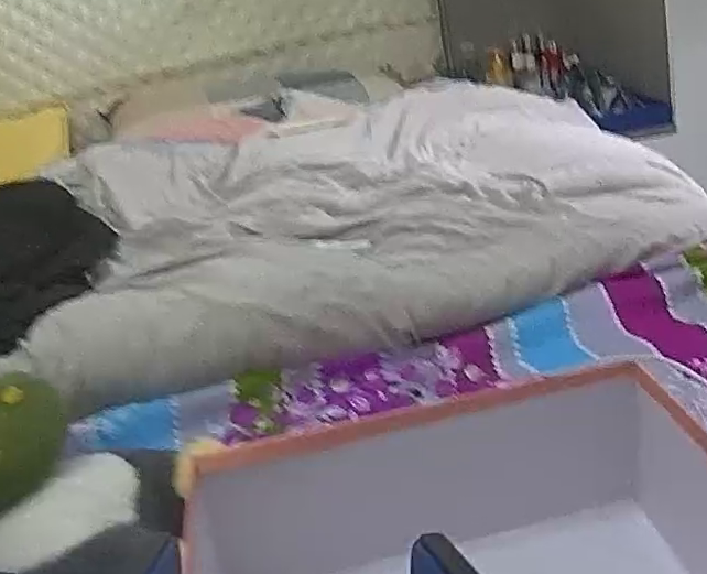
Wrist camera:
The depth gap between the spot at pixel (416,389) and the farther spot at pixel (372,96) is 101 centimetres.
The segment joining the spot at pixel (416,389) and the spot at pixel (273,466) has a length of 24 centimetres.
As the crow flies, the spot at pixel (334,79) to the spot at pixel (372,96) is 15 centimetres.
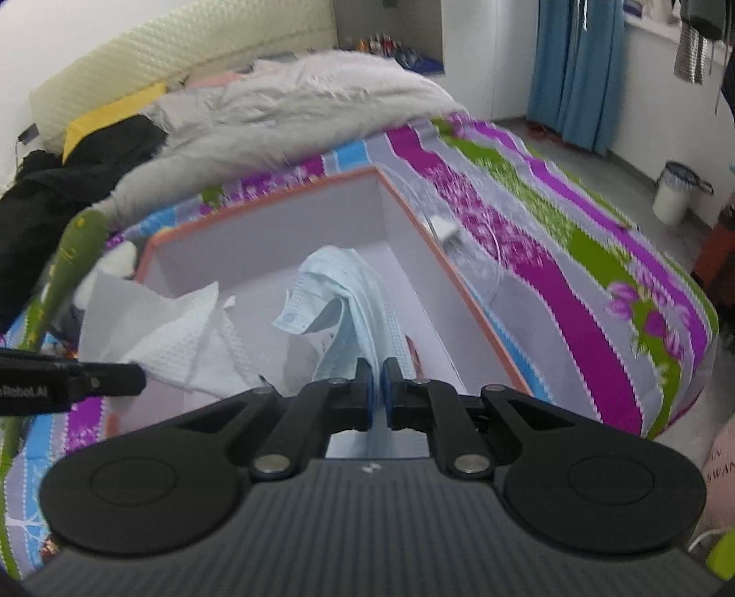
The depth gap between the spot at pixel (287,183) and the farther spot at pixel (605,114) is 88 centimetres.
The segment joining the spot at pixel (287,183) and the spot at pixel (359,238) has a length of 22 centimetres.
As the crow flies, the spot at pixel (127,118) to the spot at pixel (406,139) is 84 centimetres.
